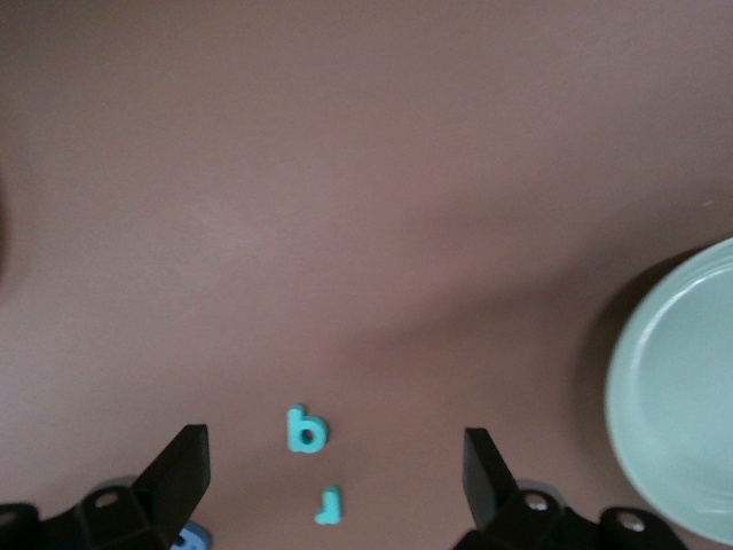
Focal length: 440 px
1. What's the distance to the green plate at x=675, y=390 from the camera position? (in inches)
10.9 in from the camera.
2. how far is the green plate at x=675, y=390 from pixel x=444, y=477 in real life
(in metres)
Straight line: 0.159 m.
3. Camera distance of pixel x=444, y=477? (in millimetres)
Depth: 305 mm.
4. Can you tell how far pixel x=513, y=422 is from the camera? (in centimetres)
Somewhere near 29.4 cm.
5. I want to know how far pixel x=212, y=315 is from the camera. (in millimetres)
Depth: 301 mm.
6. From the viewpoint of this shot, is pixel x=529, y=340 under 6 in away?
no
